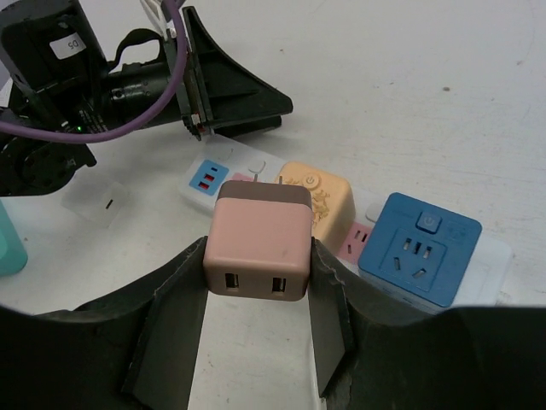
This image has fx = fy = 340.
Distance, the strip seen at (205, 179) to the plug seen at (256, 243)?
0.236m
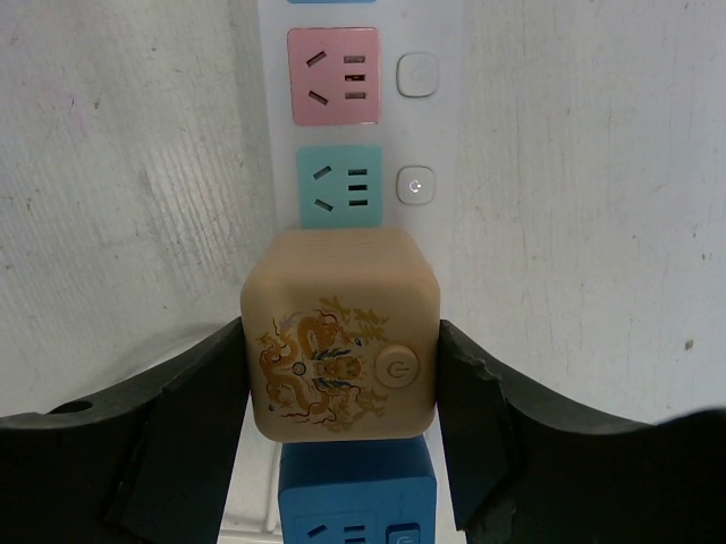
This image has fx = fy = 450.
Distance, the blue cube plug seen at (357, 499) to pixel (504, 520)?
0.097m
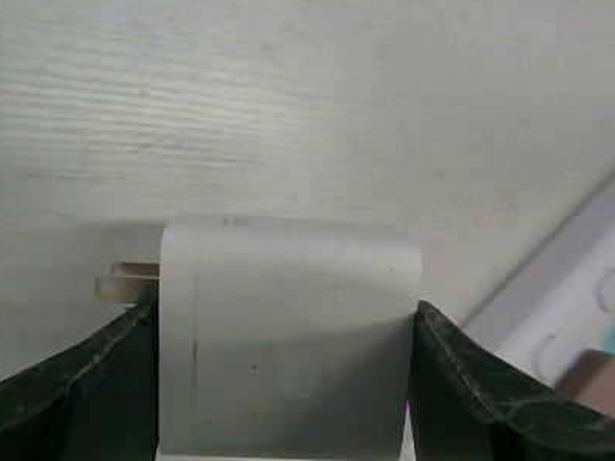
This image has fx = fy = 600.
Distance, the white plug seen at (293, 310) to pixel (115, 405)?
0.042m
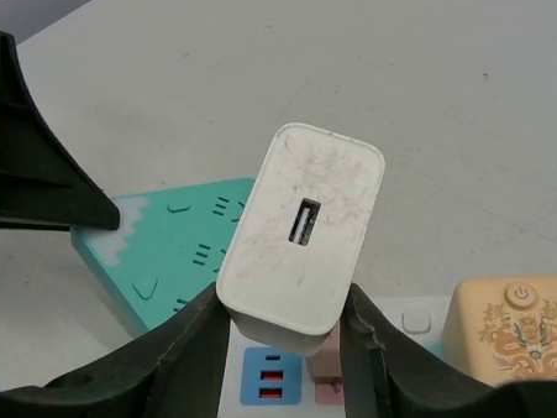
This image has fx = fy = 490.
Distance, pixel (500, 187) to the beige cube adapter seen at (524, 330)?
0.190m
